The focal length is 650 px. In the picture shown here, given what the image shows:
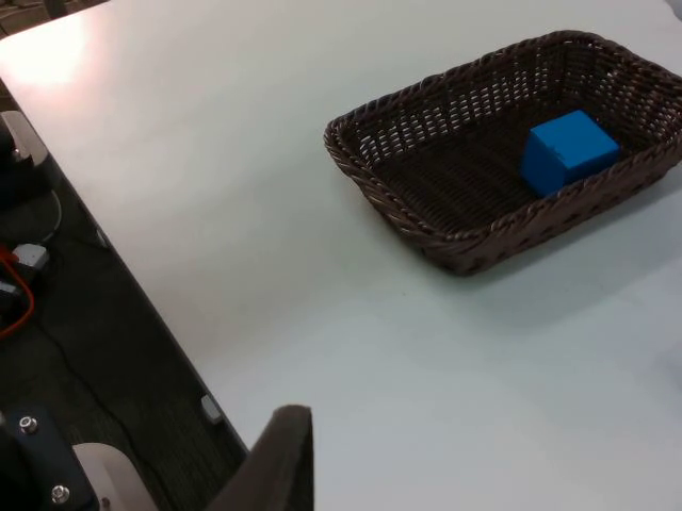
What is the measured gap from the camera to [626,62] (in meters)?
0.59

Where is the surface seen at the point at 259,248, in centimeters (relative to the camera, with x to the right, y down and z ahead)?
(-6.8, -2.2, 54.7)

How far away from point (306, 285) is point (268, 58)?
351mm

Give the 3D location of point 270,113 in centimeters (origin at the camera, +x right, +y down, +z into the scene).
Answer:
(-7.2, -16.7, 67.7)

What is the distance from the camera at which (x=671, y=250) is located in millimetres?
519

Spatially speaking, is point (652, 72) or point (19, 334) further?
point (19, 334)

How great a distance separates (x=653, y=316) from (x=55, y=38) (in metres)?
0.74

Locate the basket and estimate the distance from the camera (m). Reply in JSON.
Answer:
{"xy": [405, 224], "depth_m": 0.471}

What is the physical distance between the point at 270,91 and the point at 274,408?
39.1 centimetres

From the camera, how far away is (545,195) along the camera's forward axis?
54.0 cm

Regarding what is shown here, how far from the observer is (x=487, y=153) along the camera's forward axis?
0.60 metres

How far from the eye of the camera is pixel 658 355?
0.46m

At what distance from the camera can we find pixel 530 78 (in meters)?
0.62

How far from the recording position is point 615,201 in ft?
1.76

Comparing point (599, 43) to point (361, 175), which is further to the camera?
point (599, 43)

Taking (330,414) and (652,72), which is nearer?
(330,414)

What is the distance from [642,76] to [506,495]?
39.9 centimetres

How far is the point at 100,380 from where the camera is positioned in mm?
1435

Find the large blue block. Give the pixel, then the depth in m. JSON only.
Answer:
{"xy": [571, 150], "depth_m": 0.508}
